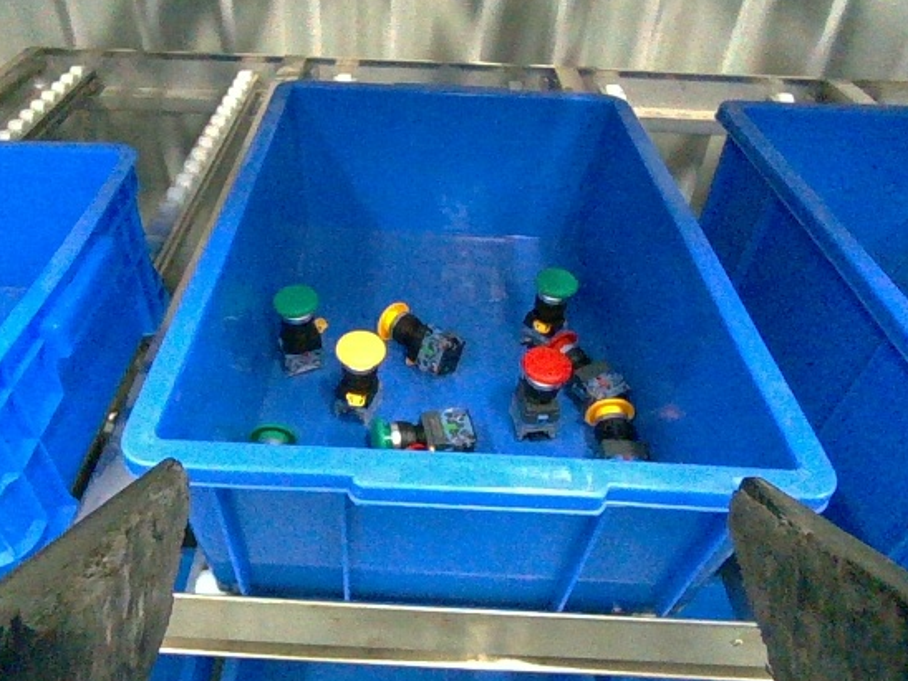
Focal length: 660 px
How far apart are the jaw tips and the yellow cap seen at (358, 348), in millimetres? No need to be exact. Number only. 446
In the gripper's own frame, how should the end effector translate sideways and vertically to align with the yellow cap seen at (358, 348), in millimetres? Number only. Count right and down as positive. -36, 208
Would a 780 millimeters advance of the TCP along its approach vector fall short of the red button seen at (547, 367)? no
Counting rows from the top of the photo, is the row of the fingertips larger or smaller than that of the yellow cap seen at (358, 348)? larger
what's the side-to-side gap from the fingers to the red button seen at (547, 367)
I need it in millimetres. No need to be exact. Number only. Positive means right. 115
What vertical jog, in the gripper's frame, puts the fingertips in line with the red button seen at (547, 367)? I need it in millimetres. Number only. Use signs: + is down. 211
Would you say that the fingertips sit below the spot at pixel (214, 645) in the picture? no
